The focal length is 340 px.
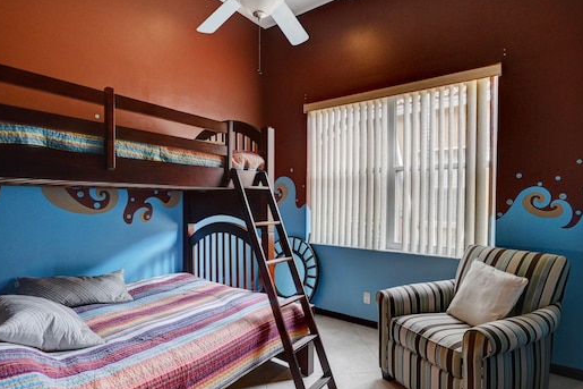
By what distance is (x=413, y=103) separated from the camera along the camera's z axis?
290 cm

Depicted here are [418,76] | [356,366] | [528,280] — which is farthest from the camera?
[418,76]

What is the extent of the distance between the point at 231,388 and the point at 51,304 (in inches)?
45.5

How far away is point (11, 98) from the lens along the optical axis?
2.27m

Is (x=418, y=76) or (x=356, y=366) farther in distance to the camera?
(x=418, y=76)

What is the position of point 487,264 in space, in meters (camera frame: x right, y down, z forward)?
(1.33, 0.48, 2.21)

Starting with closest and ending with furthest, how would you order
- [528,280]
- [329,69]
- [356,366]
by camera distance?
[528,280] < [356,366] < [329,69]

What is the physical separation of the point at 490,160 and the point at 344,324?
198 cm

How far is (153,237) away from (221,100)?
156 centimetres

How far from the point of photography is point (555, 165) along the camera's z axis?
2.30 meters

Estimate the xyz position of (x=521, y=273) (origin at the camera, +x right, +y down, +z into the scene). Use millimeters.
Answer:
(1443, 497, 2026)

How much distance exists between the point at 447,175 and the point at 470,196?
25cm

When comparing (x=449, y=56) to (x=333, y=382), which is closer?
(x=333, y=382)

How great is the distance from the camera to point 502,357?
5.27ft

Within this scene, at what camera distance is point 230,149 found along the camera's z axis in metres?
2.35

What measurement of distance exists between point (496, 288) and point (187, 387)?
5.84 ft

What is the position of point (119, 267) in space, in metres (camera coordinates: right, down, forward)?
(-1.40, 0.60, 2.88)

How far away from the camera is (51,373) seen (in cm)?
136

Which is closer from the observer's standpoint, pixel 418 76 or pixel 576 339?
pixel 576 339

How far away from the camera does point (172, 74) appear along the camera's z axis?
3.21 meters

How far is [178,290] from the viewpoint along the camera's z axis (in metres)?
2.59

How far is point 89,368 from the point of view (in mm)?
1443

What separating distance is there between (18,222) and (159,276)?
3.58 ft
